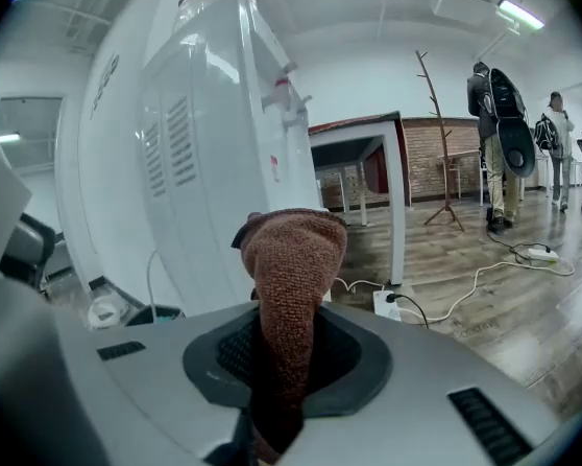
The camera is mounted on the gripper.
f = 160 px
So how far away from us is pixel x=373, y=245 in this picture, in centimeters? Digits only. 115.8
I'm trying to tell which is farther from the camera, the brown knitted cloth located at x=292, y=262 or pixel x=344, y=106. pixel x=344, y=106
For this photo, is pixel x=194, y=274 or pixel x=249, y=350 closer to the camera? pixel x=249, y=350
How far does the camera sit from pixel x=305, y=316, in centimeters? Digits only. 7.2
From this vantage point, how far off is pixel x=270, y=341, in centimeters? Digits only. 7.2
